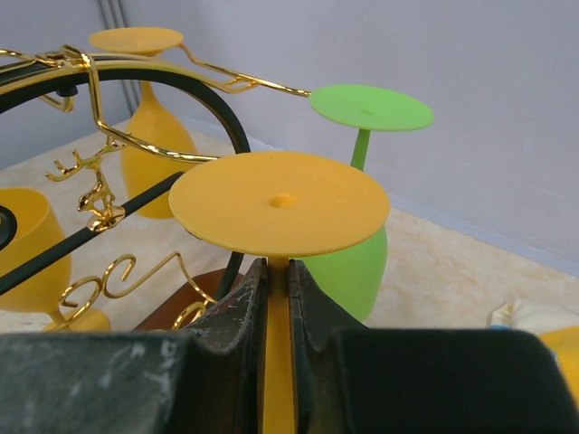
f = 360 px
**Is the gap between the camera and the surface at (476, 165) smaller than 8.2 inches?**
No.

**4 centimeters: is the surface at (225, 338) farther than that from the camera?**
Yes.

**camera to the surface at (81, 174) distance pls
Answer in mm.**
611 millimeters.

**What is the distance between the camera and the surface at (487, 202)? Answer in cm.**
48.8 centimeters.

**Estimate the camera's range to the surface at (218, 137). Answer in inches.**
28.5 inches.

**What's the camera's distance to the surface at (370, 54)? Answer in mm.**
482 millimeters.

